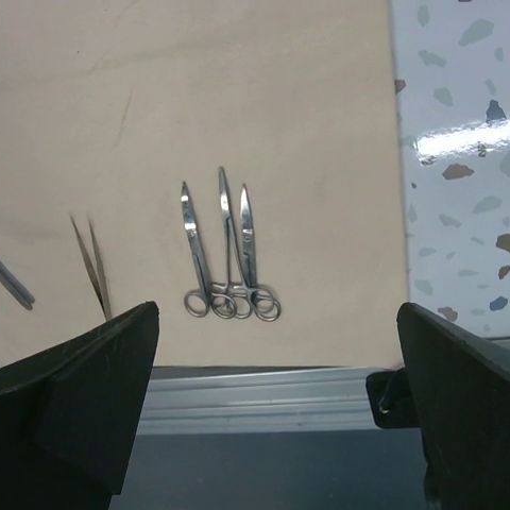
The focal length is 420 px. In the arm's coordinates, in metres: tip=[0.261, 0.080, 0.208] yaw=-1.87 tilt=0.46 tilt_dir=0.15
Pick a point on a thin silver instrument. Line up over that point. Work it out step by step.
Thin silver instrument: pixel (10, 282)
Where the gripper would land: (333, 171)
Gap right in the picture ≈ -0.341 m
Gap up in the picture ≈ -0.140 m
Picture right, in the arm's axes = (cos(yaw), sin(yaw)) = (cos(-1.87), sin(-1.87)) = (-0.295, -0.956)
Picture up, in the arm's axes = (-sin(yaw), cos(yaw)) = (0.956, -0.295)
Move = gap right × picture right + gap up × picture up = -0.341 × (-0.295, -0.956) + (-0.140) × (0.956, -0.295) = (-0.033, 0.367) m
Goal = tip + move = (0.261, 0.080) + (-0.033, 0.367) = (0.228, 0.447) m
Distance to move = √((-0.033)² + 0.367²) = 0.368 m
Lined up to begin with (within 0.02 m)? 0.368 ≥ 0.02, so no
